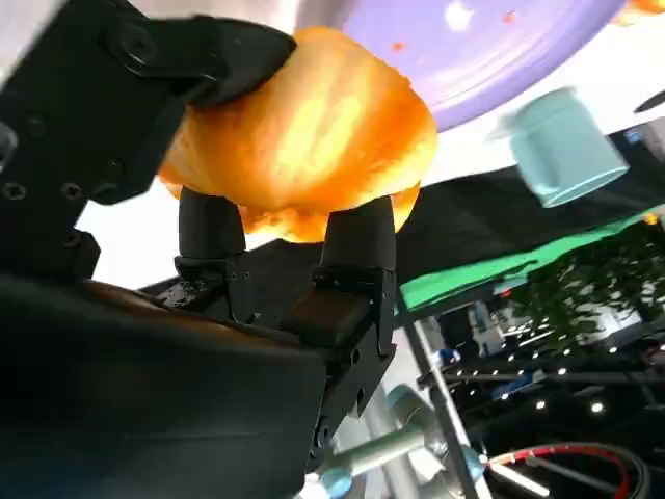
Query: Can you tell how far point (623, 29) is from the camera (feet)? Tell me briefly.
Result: Point (623, 29) lies at roughly 1.1 ft from the camera.
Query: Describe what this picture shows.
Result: A black robotic gripper holds a golden-brown bread roll near a purple plate and a pale blue-green cup on a white table.
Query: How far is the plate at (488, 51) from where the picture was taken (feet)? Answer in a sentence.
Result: The distance from the camera to the plate at (488, 51) comes out to 0.9 ft.
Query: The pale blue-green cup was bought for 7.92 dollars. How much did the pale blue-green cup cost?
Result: The pale blue-green cup cost 7.92 dollars.
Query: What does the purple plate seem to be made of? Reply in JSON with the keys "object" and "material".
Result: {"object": "purple plate", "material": "plastic"}
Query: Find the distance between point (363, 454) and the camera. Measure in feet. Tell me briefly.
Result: Measured from the camera, point (363, 454) is 3.7 ft away.
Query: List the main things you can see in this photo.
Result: Bread roll, black gripper, purple plate, cup, cables, greenery
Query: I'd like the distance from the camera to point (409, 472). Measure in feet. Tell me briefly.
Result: Point (409, 472) has a depth from the camera of 5.1 ft.
